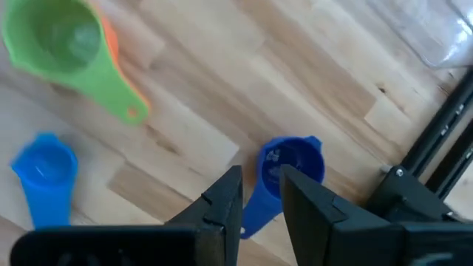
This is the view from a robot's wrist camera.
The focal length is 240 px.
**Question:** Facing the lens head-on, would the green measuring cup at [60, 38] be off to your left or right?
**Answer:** right

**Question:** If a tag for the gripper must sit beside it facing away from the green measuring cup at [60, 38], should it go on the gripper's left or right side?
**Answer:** right

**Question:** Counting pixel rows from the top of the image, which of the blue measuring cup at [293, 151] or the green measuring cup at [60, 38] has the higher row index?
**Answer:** the blue measuring cup

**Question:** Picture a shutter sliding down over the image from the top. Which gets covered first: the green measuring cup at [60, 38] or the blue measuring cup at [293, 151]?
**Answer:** the green measuring cup

